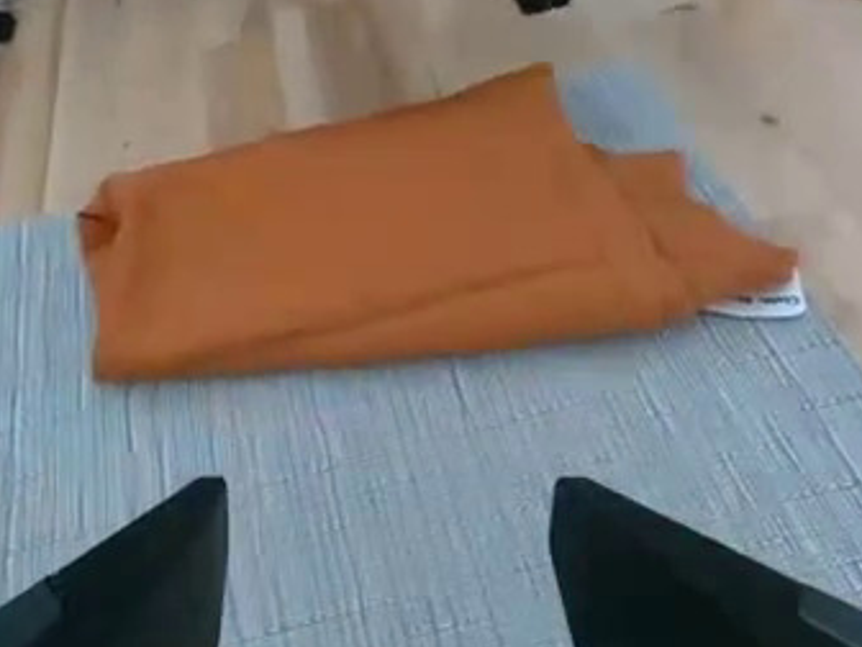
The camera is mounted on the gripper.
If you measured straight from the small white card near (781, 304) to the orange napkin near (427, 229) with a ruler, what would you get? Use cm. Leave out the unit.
13.9

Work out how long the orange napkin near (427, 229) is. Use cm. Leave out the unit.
25.7

